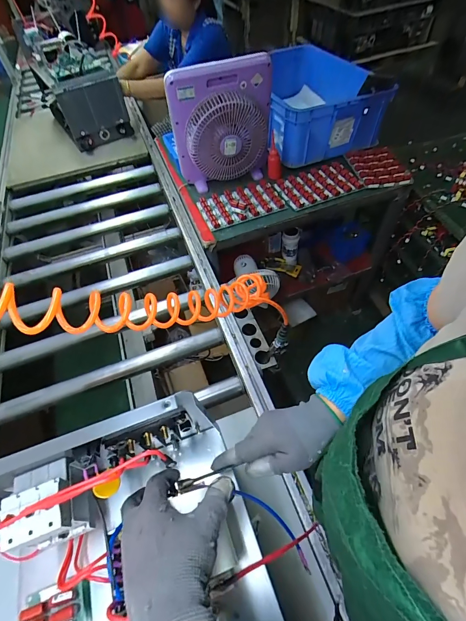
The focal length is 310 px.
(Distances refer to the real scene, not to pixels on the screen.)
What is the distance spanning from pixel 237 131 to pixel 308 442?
932 mm

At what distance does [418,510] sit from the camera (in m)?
0.207

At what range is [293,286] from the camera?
134.1 centimetres

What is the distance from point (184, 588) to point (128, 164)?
147.2 cm

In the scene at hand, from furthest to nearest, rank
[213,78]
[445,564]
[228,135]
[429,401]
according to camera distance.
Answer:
[228,135] → [213,78] → [429,401] → [445,564]

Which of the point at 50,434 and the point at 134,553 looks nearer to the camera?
the point at 134,553

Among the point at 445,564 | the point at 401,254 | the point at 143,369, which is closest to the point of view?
the point at 445,564

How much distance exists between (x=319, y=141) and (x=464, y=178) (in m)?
0.530

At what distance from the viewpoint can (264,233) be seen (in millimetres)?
1028

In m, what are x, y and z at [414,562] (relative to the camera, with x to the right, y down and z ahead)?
(0.113, 0.158, 0.196)

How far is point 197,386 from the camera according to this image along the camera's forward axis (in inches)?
48.80

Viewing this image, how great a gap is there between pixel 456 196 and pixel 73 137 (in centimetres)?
151.4

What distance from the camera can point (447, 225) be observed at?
105.1 cm

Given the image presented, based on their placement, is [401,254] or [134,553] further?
[401,254]

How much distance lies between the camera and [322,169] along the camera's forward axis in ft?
3.590

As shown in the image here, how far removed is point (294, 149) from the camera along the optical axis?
1.110 metres

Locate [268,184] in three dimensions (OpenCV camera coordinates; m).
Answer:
(0.124, -0.440, 1.099)

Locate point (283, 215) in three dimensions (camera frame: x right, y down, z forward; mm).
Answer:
(161, -305, 1011)

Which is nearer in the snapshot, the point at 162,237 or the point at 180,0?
the point at 162,237

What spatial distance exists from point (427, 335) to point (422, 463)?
0.633ft

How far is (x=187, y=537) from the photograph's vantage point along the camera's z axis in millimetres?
266

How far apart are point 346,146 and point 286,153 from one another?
22.7 centimetres

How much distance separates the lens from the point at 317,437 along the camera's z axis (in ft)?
1.207
